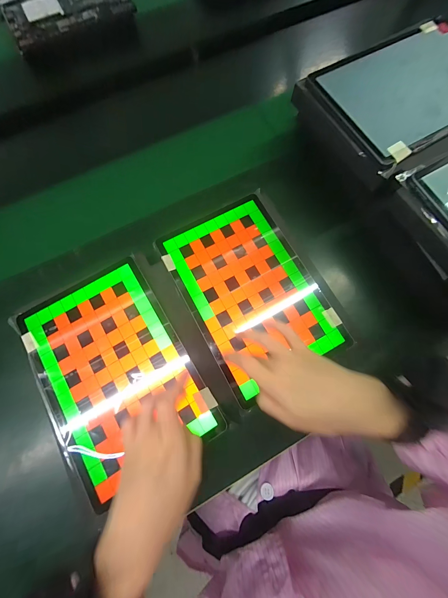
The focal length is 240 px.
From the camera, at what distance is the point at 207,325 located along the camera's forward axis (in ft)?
1.01

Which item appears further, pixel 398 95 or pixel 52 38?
pixel 52 38

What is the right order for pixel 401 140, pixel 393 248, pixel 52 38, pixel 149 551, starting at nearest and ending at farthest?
pixel 149 551 → pixel 401 140 → pixel 393 248 → pixel 52 38

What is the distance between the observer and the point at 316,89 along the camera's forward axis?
315 mm

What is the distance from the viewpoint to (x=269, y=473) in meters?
0.36

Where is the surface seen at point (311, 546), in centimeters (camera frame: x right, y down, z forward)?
(8.3, 23.4, 22.4)

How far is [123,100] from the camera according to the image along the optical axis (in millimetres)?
499

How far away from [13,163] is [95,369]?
464 millimetres

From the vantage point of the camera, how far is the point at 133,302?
0.31 m

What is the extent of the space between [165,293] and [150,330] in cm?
5.2

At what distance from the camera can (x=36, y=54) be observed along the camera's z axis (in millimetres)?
475

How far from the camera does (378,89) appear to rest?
31.6 cm

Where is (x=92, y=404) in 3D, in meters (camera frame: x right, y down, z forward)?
(-0.158, 0.127, 0.285)

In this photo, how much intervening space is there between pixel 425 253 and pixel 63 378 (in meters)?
0.48

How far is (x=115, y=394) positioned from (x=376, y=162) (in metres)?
0.43

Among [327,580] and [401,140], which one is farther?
[401,140]

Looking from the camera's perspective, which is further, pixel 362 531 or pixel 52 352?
pixel 52 352

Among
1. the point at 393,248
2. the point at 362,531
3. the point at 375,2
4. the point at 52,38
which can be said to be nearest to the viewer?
the point at 362,531

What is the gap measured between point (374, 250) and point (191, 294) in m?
0.29

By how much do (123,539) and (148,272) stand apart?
0.27 meters

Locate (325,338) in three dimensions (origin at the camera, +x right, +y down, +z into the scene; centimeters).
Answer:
(13.1, 5.1, 30.6)

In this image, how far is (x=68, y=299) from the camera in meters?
0.31

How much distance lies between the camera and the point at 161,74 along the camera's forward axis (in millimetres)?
495
